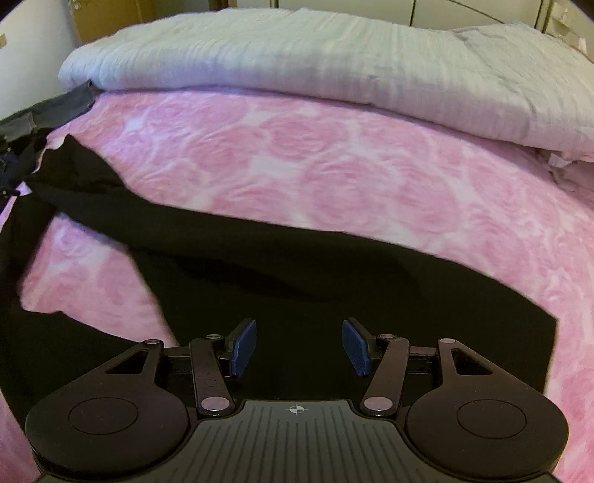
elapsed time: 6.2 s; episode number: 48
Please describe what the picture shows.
The picture shows a black gripper with blue pads in front of a bed with a pink floral cover, on which dark clothing is spread out and a pale quilt lies rolled at the far side.
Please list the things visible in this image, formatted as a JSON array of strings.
["bed with pink floral cover", "pale rolled quilt", "black garment", "dark grey fabric", "black gripper with blue pads", "wall"]
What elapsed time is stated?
6.2 s
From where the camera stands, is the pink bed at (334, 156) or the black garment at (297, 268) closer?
The black garment.
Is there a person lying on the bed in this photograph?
No, there is no person lying on the bed.
